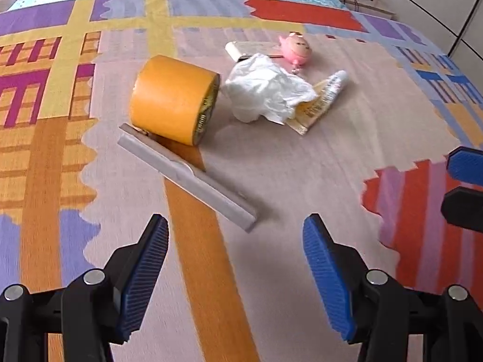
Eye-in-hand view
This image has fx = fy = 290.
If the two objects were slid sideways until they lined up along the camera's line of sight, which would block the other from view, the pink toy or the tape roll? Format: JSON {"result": "the tape roll"}
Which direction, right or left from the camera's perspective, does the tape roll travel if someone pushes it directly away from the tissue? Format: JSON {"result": "left"}
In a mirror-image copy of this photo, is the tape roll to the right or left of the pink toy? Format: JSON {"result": "right"}
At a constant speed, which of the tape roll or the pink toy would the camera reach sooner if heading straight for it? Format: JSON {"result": "the tape roll"}
